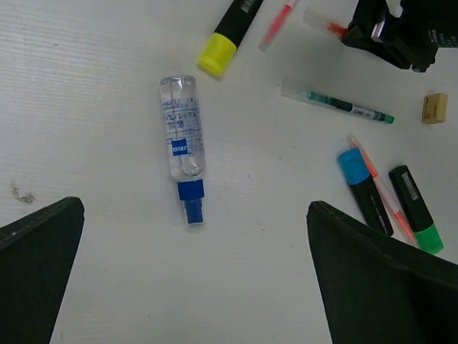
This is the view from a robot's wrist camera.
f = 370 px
Could the gripper sweep through the whole left half of the photo and hit the beige eraser?
no
With the camera turning rightward, would whatever is at the centre of the current view leave the shot later or earlier than the beige eraser?
earlier
